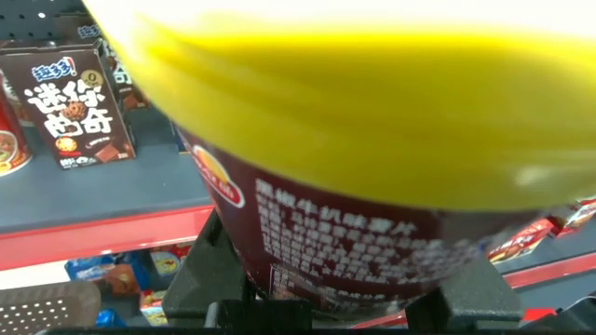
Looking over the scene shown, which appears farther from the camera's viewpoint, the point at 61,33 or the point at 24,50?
the point at 61,33

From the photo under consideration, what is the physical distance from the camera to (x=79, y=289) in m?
0.33

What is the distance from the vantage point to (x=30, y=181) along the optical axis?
36.8cm

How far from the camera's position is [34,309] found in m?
0.32

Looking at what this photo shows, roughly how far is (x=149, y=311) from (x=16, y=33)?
1.639 ft

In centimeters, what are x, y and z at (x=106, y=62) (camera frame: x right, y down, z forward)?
(-21.0, -12.3, 33.9)

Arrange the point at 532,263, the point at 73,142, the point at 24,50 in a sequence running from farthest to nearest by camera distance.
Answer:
the point at 532,263, the point at 73,142, the point at 24,50

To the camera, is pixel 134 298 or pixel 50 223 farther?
pixel 134 298

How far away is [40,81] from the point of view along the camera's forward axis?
1.041ft

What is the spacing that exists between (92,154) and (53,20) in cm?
18.7

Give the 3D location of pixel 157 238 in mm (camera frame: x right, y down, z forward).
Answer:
(-160, 72, 354)

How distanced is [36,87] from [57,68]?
31 millimetres

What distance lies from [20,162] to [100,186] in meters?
0.11

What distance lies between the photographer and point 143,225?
1.137 feet

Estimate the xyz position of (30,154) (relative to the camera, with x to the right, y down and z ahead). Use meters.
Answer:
(-0.338, -0.027, 0.391)

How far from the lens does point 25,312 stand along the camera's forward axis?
319 mm

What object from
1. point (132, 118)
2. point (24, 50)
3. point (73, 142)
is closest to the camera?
point (24, 50)

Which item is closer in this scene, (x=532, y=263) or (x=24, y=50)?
(x=24, y=50)

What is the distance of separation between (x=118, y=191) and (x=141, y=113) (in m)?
0.18

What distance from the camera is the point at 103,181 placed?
37.6cm

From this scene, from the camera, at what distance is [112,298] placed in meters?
0.64

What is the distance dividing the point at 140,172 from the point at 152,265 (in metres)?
0.38

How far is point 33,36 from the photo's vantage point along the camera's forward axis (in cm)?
44.3
